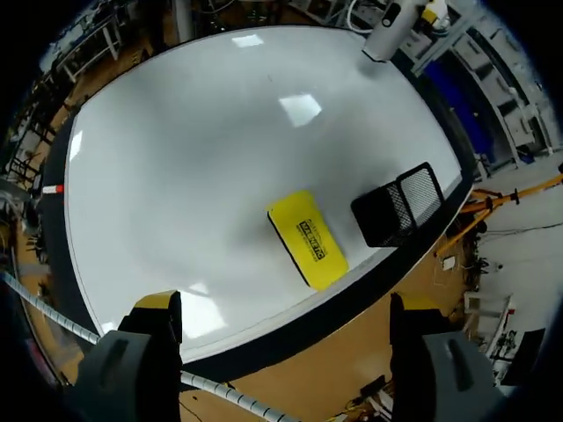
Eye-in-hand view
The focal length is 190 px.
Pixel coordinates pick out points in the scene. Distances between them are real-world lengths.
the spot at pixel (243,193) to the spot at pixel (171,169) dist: 10.5 centimetres
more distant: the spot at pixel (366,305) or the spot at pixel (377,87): the spot at pixel (377,87)
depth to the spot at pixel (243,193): 21.7 centimetres
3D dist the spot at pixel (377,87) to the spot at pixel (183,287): 51.1 centimetres
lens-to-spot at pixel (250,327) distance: 19.3 centimetres
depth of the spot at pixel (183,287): 18.6 centimetres
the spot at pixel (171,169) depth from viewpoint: 20.5 centimetres
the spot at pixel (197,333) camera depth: 17.8 centimetres
